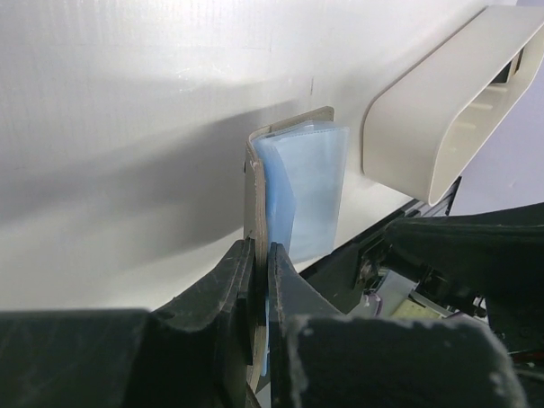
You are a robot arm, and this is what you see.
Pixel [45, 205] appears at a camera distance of 15.9 cm.
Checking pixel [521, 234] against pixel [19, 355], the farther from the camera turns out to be pixel [521, 234].
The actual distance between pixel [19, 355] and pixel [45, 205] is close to 15.2 cm.
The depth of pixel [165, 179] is 20.3 cm.
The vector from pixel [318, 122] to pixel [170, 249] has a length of 12.3 cm.
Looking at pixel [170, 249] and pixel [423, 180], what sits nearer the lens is pixel [170, 249].
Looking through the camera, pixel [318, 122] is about 21.2 cm away.
